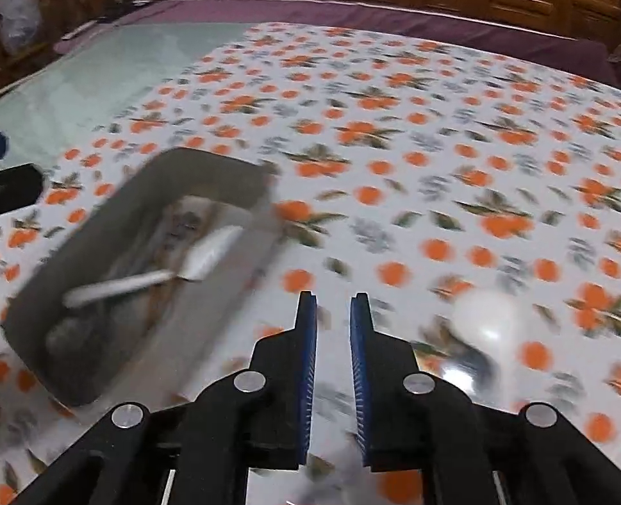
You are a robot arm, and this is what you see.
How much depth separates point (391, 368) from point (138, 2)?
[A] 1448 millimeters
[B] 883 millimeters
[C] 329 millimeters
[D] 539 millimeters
A
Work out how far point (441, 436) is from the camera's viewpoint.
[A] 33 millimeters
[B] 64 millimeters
B
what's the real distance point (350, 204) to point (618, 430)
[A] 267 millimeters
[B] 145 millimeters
A
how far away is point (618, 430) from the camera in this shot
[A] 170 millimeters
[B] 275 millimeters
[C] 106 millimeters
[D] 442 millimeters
A
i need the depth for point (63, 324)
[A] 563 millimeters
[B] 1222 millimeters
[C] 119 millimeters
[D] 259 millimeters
D
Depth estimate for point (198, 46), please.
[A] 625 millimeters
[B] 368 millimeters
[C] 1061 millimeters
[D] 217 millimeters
A
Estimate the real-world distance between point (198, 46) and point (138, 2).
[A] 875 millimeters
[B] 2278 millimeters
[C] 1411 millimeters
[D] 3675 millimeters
C
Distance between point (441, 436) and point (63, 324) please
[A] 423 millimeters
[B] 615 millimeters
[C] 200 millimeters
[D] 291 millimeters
D
